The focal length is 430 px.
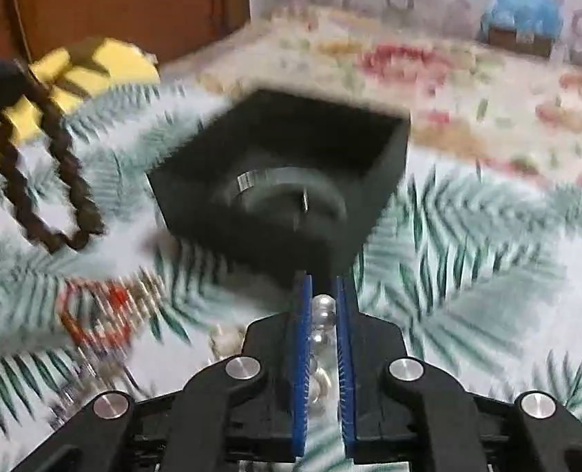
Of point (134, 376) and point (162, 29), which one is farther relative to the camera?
point (162, 29)

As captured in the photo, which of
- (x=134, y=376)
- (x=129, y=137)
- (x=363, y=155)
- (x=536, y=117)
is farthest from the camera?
(x=536, y=117)

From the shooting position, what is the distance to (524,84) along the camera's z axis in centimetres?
100.9

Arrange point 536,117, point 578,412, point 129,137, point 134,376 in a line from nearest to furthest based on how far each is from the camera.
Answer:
point 578,412
point 134,376
point 129,137
point 536,117

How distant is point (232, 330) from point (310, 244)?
69mm

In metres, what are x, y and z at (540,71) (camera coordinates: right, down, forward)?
(0.751, -0.479, 1.050)

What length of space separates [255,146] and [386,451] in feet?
0.987

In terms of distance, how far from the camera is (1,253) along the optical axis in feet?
0.944

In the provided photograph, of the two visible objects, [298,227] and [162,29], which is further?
[162,29]

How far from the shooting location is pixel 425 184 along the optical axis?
1.008 ft

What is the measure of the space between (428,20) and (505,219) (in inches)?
77.10

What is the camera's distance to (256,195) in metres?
0.302

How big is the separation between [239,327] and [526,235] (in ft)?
0.651

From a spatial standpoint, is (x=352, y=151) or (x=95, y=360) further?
(x=352, y=151)

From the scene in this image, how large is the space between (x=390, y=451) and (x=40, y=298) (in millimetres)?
266

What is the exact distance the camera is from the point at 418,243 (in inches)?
10.61

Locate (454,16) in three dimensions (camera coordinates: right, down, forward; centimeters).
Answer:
(79.2, -105.8, 176.1)

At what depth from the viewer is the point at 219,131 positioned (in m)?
0.302

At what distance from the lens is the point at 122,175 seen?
34.7cm

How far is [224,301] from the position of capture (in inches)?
9.86

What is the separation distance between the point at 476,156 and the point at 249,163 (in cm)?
59.8

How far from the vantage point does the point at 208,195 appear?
0.232m

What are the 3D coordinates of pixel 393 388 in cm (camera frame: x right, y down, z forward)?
(2.0, 3.1, 7.9)
